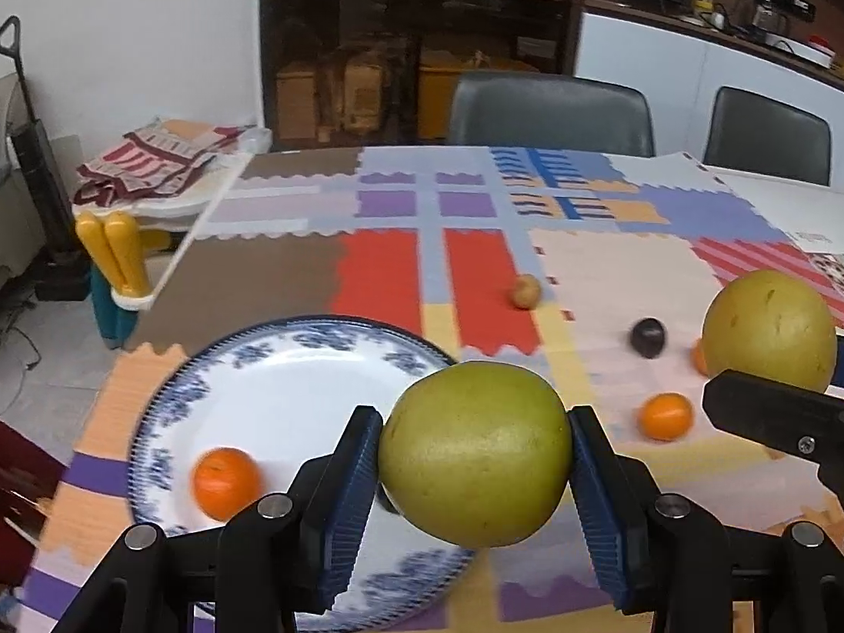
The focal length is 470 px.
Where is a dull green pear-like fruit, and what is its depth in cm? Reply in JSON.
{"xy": [475, 445], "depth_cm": 8.9}
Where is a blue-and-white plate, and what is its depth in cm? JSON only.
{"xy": [275, 390], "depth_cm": 27.8}
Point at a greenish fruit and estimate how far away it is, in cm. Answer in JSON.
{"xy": [766, 324], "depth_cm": 12.1}
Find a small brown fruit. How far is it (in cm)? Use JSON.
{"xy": [526, 292], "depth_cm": 36.5}
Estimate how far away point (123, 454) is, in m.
0.220
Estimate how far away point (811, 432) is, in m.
0.097
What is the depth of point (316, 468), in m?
0.090
